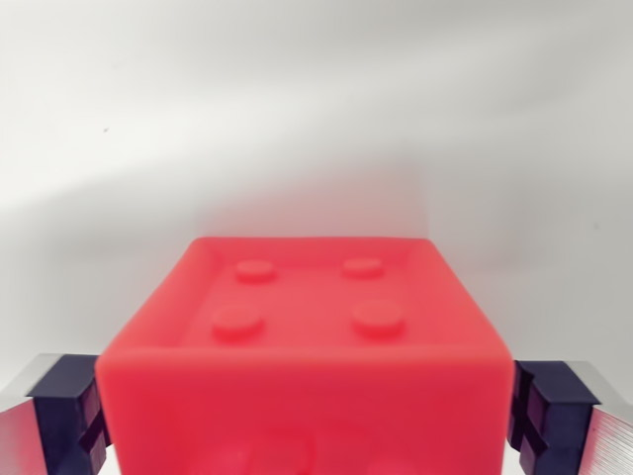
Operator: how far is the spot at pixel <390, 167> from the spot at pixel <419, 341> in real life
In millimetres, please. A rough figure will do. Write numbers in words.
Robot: forty-eight millimetres
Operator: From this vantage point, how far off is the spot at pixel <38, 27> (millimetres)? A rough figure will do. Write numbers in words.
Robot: one hundred three millimetres
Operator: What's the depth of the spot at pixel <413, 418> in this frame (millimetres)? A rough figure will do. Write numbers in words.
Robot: seventy-one millimetres
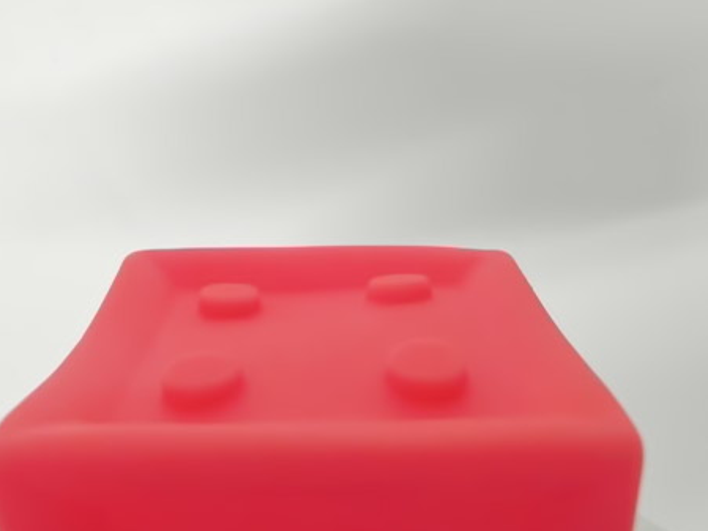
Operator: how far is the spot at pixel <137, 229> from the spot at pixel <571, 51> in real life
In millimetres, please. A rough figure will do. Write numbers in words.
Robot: one hundred forty-two millimetres
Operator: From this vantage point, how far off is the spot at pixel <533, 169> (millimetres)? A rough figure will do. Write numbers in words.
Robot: two hundred forty-five millimetres
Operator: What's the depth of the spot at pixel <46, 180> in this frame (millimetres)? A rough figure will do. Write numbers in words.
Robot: two hundred forty-six millimetres
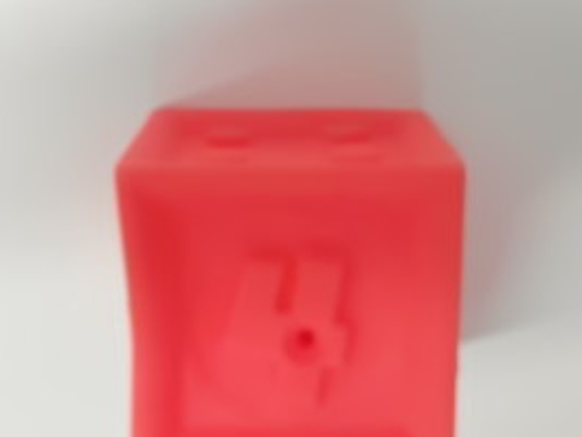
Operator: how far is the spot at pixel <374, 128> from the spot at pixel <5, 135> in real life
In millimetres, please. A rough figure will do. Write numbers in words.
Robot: seventy-four millimetres
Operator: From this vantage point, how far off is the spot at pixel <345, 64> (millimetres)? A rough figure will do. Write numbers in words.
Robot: two hundred eighteen millimetres
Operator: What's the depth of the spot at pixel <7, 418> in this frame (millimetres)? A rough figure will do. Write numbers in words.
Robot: two hundred thirty-nine millimetres
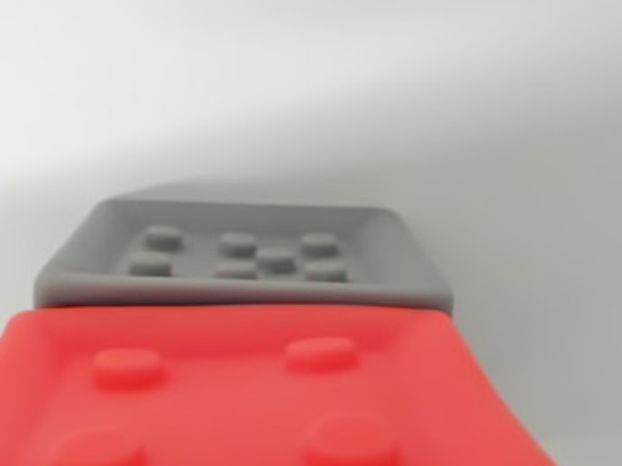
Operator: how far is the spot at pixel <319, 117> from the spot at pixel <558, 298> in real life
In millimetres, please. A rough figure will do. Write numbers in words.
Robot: fifty-six millimetres
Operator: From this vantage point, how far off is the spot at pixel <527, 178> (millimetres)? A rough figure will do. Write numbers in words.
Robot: one hundred sixty-six millimetres
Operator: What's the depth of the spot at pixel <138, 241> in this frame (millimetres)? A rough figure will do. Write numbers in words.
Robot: one hundred thirty-six millimetres
